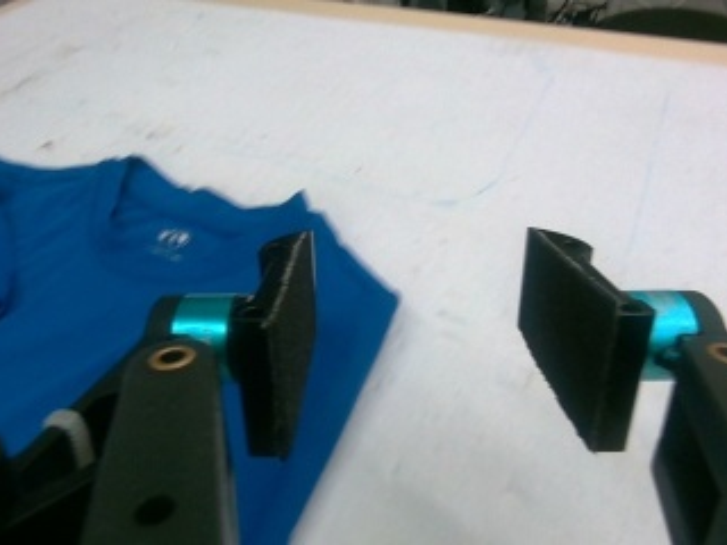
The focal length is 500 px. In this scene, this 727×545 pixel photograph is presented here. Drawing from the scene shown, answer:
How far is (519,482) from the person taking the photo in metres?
0.162

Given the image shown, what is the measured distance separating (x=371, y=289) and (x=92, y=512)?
17.1cm

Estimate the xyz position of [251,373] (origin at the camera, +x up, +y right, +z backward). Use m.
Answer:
(-0.016, -0.018, -0.081)

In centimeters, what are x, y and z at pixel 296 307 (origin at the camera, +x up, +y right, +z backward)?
(-0.7, -1.3, -9.3)

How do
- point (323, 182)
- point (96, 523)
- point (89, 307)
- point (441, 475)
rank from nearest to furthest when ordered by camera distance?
point (96, 523)
point (441, 475)
point (89, 307)
point (323, 182)

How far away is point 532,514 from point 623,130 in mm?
228

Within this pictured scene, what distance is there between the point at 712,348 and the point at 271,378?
6.6cm

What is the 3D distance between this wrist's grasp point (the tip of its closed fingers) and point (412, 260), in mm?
122

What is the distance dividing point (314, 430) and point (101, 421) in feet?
0.375

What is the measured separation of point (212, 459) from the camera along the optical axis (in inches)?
2.11

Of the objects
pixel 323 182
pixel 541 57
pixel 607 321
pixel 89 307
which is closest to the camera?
pixel 607 321

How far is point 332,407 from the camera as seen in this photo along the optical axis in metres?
0.182

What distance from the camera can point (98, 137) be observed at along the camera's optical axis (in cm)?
34.4

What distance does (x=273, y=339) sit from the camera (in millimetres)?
79

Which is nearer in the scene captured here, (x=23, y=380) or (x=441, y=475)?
(x=441, y=475)

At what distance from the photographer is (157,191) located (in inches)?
11.19

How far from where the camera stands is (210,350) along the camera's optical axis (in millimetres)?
73

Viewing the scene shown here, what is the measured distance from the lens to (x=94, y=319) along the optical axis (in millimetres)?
229

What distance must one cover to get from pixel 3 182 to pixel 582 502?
1.159 feet

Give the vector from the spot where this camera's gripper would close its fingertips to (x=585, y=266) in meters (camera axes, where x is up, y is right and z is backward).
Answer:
(0.007, 0.029, 0.025)

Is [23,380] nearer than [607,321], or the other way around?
[607,321]

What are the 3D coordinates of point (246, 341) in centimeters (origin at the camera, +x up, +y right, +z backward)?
(-1.1, -1.9, -7.9)

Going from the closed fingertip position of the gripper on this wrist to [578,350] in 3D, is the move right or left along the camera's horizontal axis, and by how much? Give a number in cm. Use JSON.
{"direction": "right", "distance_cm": 2.8}

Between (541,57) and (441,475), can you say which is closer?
(441,475)

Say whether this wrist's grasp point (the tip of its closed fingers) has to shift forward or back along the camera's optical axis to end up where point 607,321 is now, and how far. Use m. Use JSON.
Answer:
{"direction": "back", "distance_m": 0.036}

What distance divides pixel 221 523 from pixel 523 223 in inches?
8.69

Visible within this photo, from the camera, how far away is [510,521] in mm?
155
